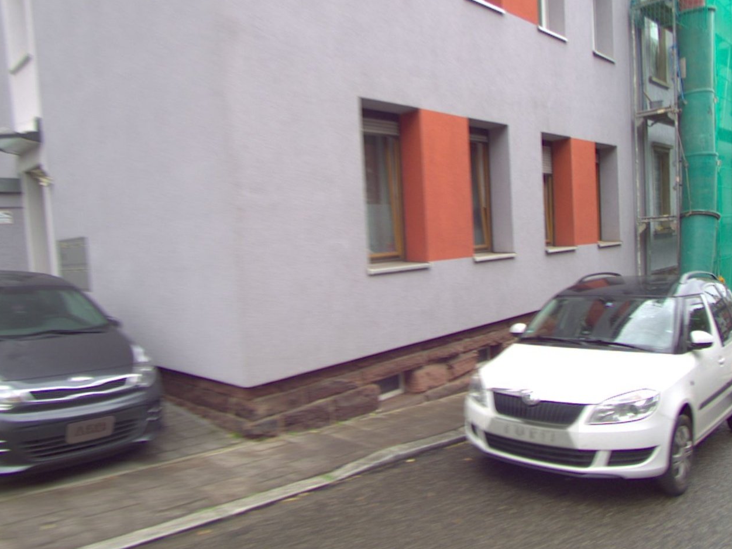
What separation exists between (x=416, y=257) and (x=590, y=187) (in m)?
4.74

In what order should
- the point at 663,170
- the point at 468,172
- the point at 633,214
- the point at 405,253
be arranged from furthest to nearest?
1. the point at 663,170
2. the point at 633,214
3. the point at 468,172
4. the point at 405,253

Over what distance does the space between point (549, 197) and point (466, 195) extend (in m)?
3.21

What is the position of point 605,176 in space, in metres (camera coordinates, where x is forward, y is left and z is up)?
(11.49, -4.67, 1.83)

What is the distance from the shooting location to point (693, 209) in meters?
11.1

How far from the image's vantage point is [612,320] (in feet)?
20.5

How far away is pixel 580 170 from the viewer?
32.7 feet

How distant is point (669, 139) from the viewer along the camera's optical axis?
44.9 feet

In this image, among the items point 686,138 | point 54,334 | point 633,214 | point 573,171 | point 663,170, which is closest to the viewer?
point 54,334

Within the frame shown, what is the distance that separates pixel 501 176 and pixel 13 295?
636 cm

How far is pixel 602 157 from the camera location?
11461mm

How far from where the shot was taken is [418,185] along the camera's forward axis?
706 cm

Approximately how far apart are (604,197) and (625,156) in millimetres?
840

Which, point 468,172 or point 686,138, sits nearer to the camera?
point 468,172

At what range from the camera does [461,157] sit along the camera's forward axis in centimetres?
749

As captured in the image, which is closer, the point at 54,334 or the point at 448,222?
the point at 54,334

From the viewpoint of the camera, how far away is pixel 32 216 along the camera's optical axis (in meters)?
9.31

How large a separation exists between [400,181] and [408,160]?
0.83ft

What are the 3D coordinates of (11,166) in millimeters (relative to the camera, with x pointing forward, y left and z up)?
(9621, 5975, 1749)

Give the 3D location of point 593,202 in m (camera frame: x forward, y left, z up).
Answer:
(10.39, -4.01, 1.22)

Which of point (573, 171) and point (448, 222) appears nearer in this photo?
point (448, 222)

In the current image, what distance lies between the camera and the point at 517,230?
849 centimetres

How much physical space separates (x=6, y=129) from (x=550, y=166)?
30.1ft
